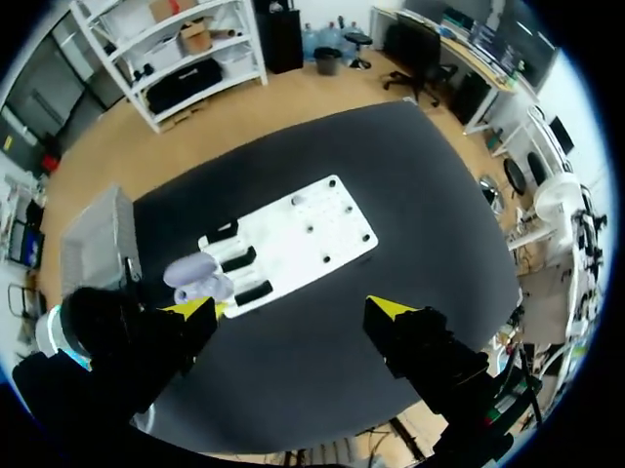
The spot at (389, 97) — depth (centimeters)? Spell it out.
One hundred fifty-one centimetres

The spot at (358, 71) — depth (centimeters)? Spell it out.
One hundred sixty-six centimetres

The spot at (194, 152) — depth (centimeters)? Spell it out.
One hundred forty centimetres

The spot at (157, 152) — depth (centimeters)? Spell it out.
One hundred forty-four centimetres

